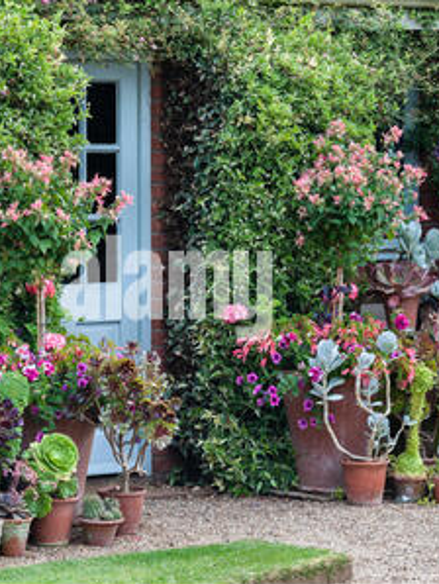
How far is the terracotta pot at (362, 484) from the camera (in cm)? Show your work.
Edge pixels: (364, 460), (364, 505)
Physical size ≈ 26.1 cm
Apparent size = 505 − 460 = 45 px
Focal length ≈ 1480 px
Distance = focal length × physical size / apparent size = 1480 × 26.1 / 45 = 858.4 cm
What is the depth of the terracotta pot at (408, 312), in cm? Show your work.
Edge pixels: (384, 310), (418, 310)
Physical size ≈ 21.4 cm
Apparent size = 418 − 384 = 34 px
Distance = focal length × physical size / apparent size = 1480 × 21.4 / 34 = 931.5 cm
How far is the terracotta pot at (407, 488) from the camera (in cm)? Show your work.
Edge pixels: (392, 490), (425, 490)
Physical size ≈ 19.6 cm
Apparent size = 425 − 392 = 33 px
Distance = focal length × physical size / apparent size = 1480 × 19.6 / 33 = 879.0 cm
